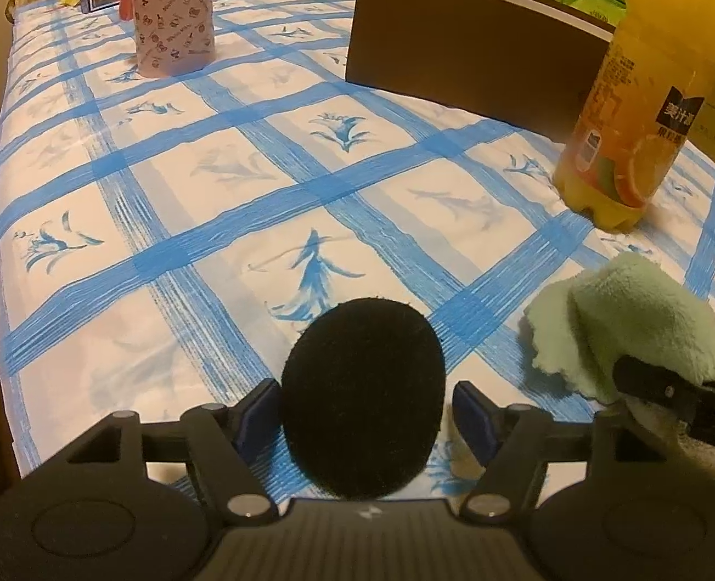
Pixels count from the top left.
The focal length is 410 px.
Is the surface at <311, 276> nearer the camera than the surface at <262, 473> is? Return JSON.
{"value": false}
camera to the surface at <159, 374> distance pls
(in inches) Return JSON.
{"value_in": 6.3}
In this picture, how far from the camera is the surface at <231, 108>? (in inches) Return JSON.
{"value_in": 11.9}
